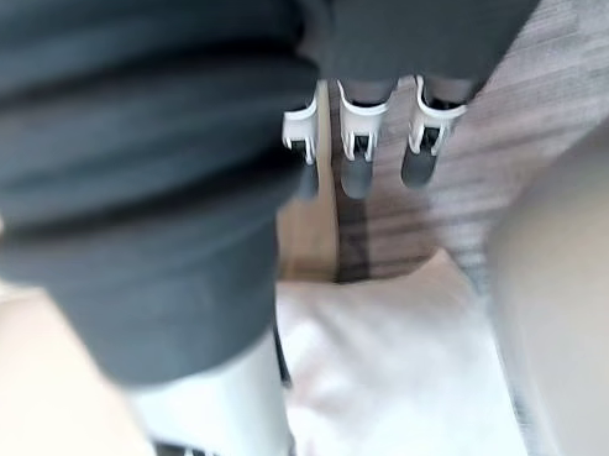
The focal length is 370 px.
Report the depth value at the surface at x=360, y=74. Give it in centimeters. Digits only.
8
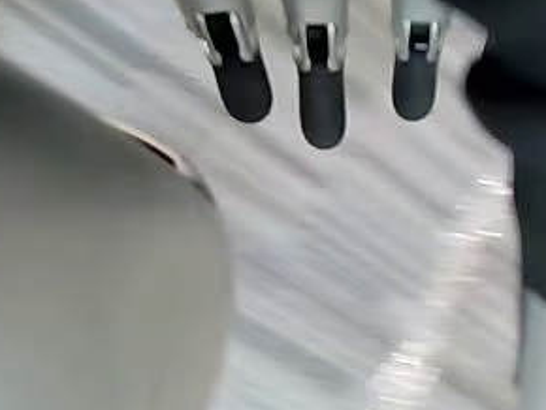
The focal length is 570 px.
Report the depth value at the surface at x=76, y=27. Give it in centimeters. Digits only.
55
